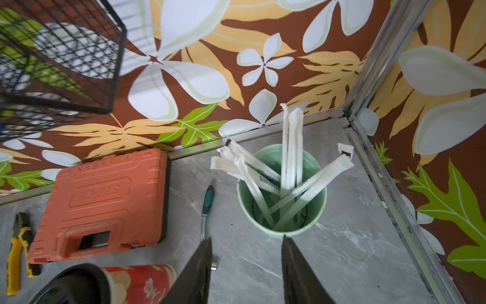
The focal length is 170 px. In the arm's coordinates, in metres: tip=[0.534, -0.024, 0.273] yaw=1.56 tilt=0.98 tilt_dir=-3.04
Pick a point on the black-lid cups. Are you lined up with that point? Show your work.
Black-lid cups: at (78, 287)
Where the gripper would land if lowered straight down: (266, 252)
Offset right in the image ~ -0.179 m
Offset up in the image ~ -0.030 m
Image right, in the arm's axes = (cos(yaw), sin(yaw)) = (cos(1.56), sin(1.56)) = (0.011, 1.000)
Image up, in the arm's axes = (-sin(yaw), cos(yaw)) = (-1.000, 0.011)
Move = offset right * image right + offset up * image up = -0.179 * (0.011, 1.000) + (-0.030) * (-1.000, 0.011) = (0.028, -0.179) m
New position = tip + move = (0.534, -0.024) + (0.028, -0.179) = (0.562, -0.203) m
Length of the move = sqrt(0.028**2 + (-0.179)**2) = 0.181 m
Lined up (within 0.02 m)? 0.181 >= 0.02, so no
